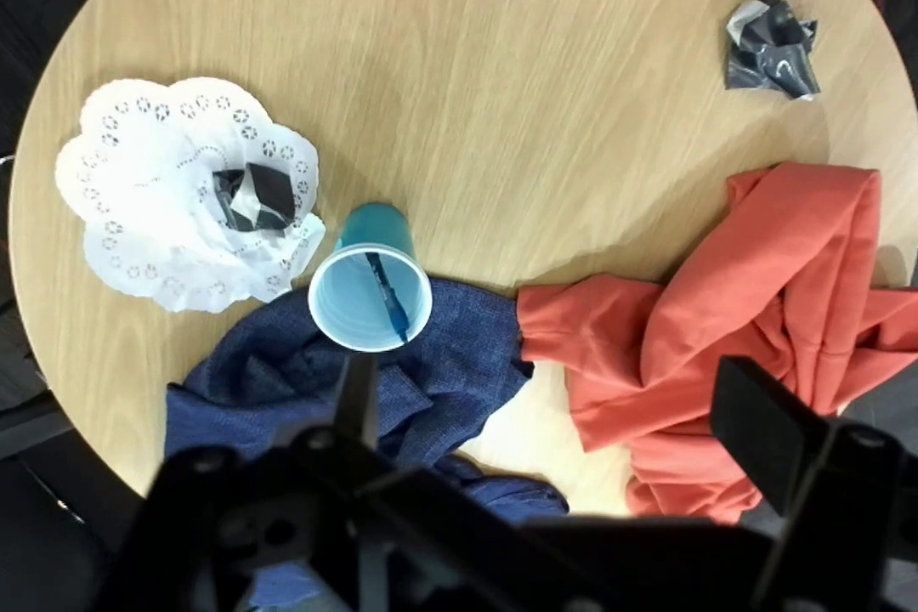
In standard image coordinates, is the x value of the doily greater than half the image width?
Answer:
No.
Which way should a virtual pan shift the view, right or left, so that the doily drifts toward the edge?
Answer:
Right.
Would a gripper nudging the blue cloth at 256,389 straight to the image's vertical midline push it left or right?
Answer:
Right.
